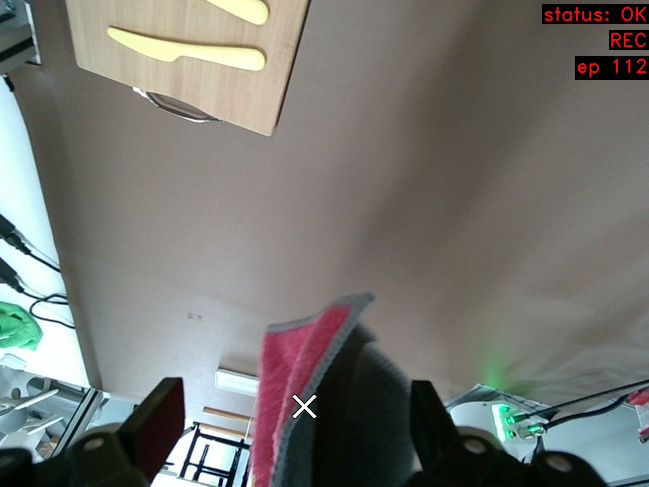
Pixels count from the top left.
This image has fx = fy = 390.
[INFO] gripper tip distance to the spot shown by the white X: 0.028 meters
